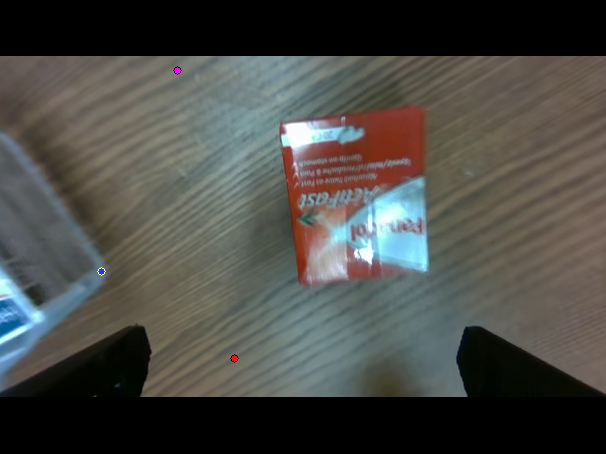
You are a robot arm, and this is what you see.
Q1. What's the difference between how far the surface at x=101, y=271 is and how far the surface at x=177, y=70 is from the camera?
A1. 1.4 inches

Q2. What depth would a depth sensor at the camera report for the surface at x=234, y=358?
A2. 9.2 inches

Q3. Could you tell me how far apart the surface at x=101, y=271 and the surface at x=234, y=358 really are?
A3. 4.3 inches

